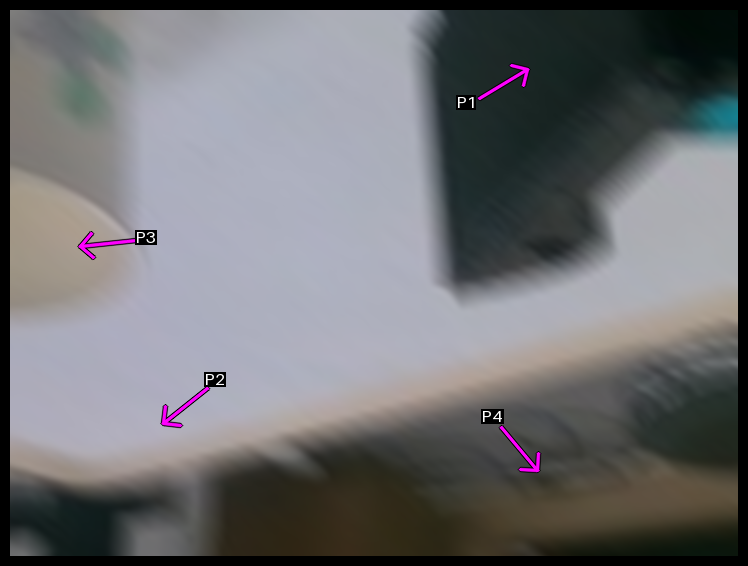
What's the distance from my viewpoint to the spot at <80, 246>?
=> 256mm
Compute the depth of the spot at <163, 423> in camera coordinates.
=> 587mm
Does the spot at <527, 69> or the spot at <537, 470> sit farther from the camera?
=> the spot at <537, 470>
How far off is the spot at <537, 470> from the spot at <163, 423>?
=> 2283mm
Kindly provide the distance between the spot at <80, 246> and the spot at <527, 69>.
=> 187mm
